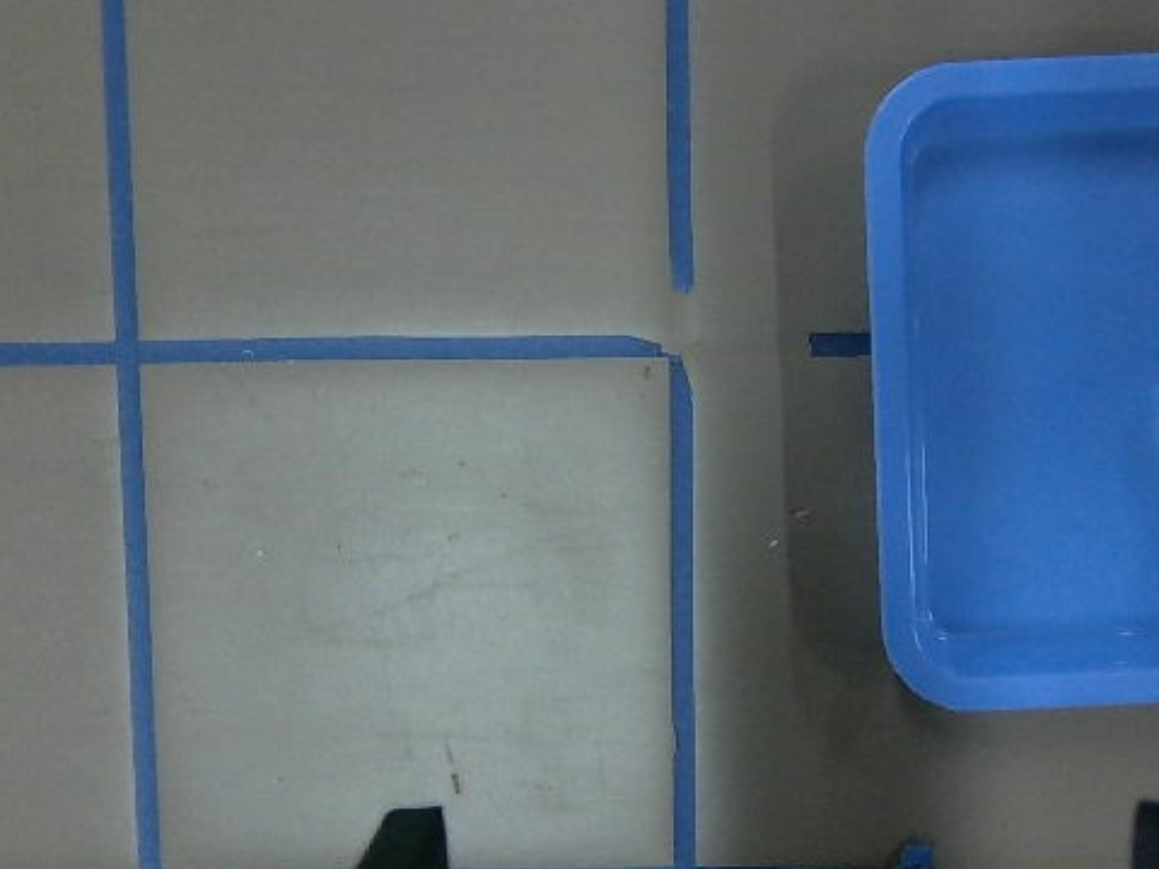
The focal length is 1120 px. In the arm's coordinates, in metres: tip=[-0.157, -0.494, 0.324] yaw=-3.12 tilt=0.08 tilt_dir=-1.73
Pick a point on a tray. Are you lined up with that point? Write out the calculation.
Tray: pixel (1102, 230)
Spot straight below the gripper: (733, 520)
Offset right in the picture ≈ 0.163 m
Offset up in the picture ≈ 0.124 m
Picture right, in the arm's axes = (cos(yaw), sin(yaw)) = (cos(-3.12), sin(-3.12)) = (-1.000, -0.022)
Picture up, in the arm's axes = (-sin(yaw), cos(yaw)) = (0.022, -1.000)
Move = offset right × picture right + offset up × picture up = 0.163 × (-1.000, -0.022) + 0.124 × (0.022, -1.000) = (-0.160, -0.128) m
Goal = tip + move = (-0.157, -0.494) + (-0.160, -0.128) = (-0.317, -0.622) m
Length of the move = √((-0.160)² + (-0.128)²) = 0.205 m
Lined up (within 0.02 m)? 0.205 ≥ 0.02, so no
